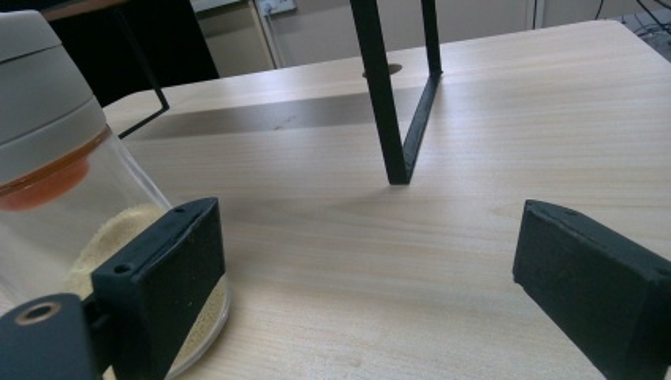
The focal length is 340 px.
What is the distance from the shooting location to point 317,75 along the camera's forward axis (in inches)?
23.73

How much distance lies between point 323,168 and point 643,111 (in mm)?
275

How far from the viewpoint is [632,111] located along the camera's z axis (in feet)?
0.95

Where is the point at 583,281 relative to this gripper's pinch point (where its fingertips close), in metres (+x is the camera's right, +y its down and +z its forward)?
(0.044, 0.011, -0.039)

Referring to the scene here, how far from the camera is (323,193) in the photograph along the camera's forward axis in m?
0.29

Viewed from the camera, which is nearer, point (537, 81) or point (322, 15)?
point (537, 81)

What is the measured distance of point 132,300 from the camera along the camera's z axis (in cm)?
6.1

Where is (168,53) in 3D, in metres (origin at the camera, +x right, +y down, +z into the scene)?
(-0.575, -0.480, 1.185)

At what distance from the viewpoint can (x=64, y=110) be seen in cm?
13.5

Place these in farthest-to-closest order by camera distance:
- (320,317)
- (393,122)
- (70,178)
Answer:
(393,122) → (320,317) → (70,178)

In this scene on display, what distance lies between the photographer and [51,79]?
0.436ft

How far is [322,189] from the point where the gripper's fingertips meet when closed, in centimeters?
18.9

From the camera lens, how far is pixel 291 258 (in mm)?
239

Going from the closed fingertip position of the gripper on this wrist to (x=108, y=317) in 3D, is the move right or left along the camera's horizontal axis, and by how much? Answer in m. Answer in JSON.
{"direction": "left", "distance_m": 0.050}

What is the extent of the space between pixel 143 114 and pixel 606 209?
68.8cm

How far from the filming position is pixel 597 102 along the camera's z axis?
31.3cm

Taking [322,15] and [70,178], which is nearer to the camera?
[70,178]

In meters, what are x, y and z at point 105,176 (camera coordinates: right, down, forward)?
(-0.097, -0.006, 0.145)

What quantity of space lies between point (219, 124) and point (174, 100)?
238mm

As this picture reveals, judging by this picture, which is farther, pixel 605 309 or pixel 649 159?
pixel 649 159

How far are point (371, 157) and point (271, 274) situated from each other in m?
0.15

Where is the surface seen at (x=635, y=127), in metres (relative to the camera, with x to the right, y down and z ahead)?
(0.238, -0.051, 0.270)

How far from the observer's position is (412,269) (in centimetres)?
20.7

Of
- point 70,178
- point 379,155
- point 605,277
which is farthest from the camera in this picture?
point 379,155

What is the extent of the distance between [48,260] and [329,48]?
4.567ft

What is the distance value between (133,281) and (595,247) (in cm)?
8.9

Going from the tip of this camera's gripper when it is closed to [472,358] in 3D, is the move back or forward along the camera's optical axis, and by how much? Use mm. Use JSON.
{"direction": "forward", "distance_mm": 46}
